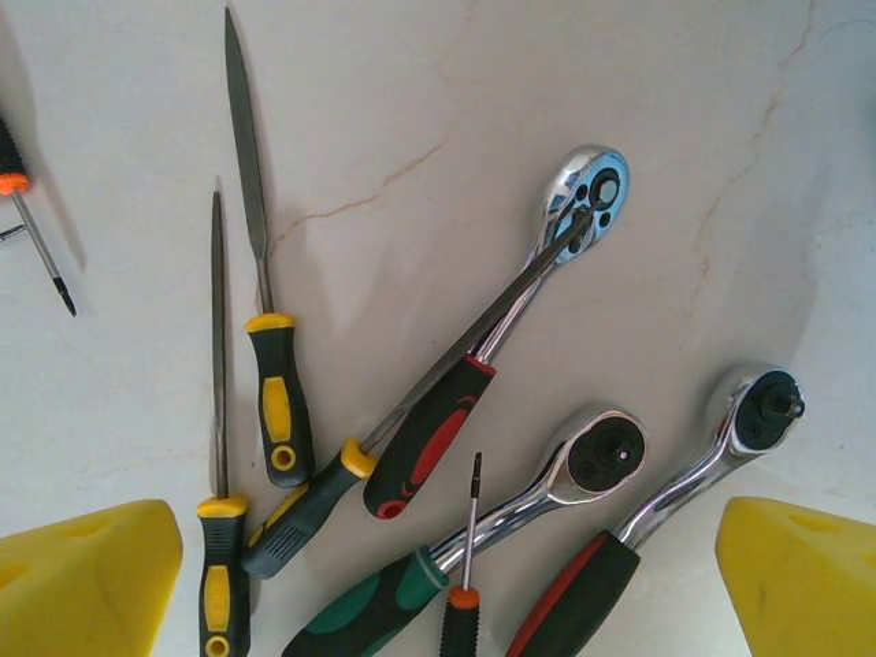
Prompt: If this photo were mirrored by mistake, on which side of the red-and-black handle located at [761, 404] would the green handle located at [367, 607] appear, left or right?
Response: right

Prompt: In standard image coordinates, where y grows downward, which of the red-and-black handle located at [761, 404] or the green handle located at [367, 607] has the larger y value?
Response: the green handle

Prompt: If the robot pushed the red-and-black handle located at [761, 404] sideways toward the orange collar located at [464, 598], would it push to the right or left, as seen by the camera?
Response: left

